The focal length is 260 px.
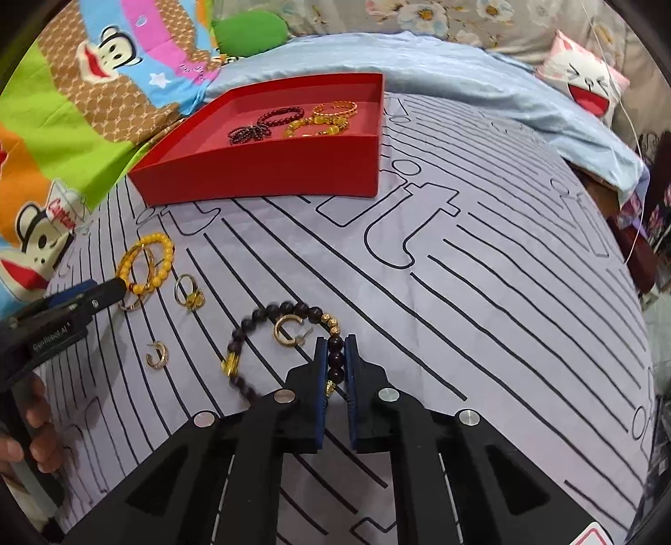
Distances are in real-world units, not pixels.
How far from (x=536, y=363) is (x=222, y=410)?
172 millimetres

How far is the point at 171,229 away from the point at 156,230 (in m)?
0.022

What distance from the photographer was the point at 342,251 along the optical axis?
0.528 feet

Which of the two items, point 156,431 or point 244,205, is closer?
point 156,431

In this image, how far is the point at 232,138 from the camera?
0.266 metres

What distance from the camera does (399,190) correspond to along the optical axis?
189 millimetres

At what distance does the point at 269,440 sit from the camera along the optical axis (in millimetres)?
58

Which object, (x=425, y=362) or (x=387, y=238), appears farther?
(x=387, y=238)

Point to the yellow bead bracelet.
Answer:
(161, 268)

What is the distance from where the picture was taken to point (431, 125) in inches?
10.01

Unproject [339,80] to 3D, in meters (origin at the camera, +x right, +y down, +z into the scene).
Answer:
(0.003, -0.283, 0.285)

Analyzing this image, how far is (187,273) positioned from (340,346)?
0.401 feet

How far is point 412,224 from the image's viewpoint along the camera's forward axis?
169mm

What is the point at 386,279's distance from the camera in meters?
0.147

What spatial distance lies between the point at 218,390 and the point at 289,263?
8.7 centimetres

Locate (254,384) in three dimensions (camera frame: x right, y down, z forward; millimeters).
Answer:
(-42, 52, 122)

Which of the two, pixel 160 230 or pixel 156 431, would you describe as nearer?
pixel 156 431

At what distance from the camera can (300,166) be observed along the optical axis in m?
0.167
